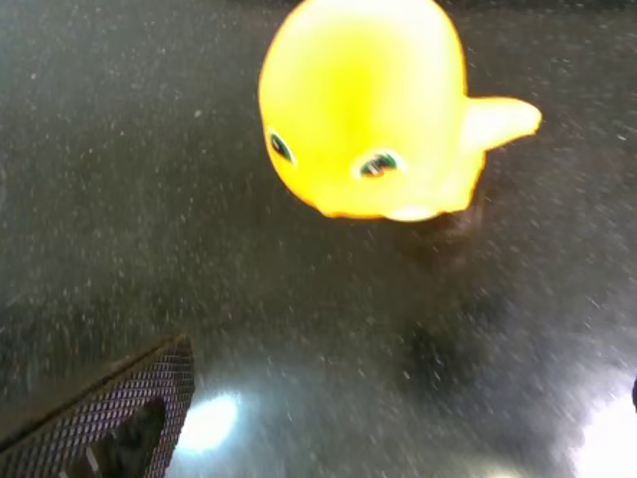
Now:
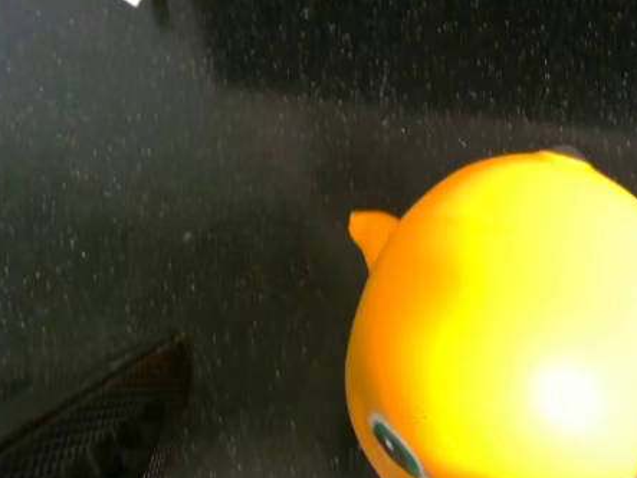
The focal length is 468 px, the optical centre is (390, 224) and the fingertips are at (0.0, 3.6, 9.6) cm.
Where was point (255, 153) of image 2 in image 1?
[244, 43]
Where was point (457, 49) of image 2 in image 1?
out of view
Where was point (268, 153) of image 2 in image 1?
[254, 43]
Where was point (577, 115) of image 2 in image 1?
out of view
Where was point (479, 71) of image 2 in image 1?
out of view
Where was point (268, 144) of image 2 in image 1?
[254, 36]
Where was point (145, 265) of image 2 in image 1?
[168, 138]
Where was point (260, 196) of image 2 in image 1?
[251, 78]
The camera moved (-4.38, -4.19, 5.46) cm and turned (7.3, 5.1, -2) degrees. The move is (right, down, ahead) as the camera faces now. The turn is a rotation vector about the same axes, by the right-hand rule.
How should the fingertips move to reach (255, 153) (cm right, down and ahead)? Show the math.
Same point in image 1: (244, 43)
Lens distortion: small
With the camera's turn undone = (244, 43) rotated by (-7.3, -5.1, 2) degrees = (209, 99)
Disparity in y = 99 − 153 = -54 px
Pixels from centre = 99 − 224 = -125 px
Depth = (focal length × move down − pixels from centre × move ahead) ÷ disparity = (468 × (-4.19) − (-125) × 5.46) ÷ (-54) = (-1960.92 − (-682.5)) ÷ (-54) = -1278.42 ÷ (-54) = 23.7 cm
Right of the camera = (x − centre x) × depth ÷ focal length = (255 − 390) × 23.7 ÷ 468 = -6.8 cm
Down from the camera = (y − centre y) × depth ÷ focal length = (153 − 224) × 23.7 ÷ 468 = -3.6 cm
From the fingertips = (right, down, depth) − fingertips = (-6.8, -3.6, 23.7) − (0.0, 3.6, 9.6) = (-6.8, -7.2, 14.1) cm
Between the fingers? no
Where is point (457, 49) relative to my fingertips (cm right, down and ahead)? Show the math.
Same point in image 1: out of view, so can't triangulate
Depth ≈ 24.0 cm
Right of the camera = (x − centre x) × depth ÷ focal length = (457 − 390) × 24.0 ÷ 468 = 3.4 cm
Down from the camera = (y − centre y) × depth ÷ focal length = (49 − 224) × 24.0 ÷ 468 = -9.0 cm
From the fingertips = (right, down, depth) − fingertips = (3.4, -9.0, 24.0) − (0.0, 3.6, 9.6) = (3.4, -12.6, 14.4) cm
Between the fingers? no
